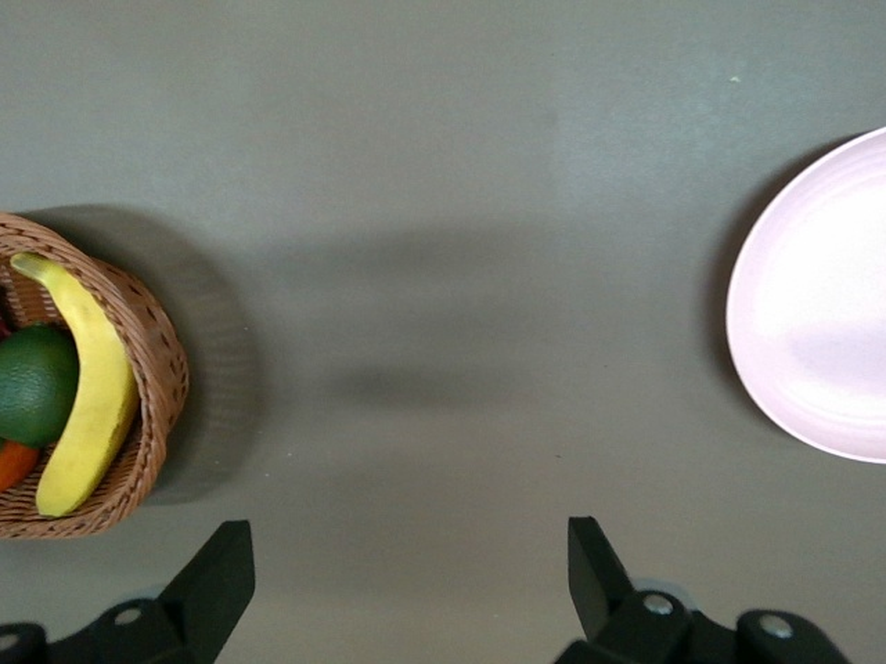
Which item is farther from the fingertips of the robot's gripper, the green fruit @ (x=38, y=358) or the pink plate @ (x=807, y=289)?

the green fruit

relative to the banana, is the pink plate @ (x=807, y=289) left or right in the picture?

right

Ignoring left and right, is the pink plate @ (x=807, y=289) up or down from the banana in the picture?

up

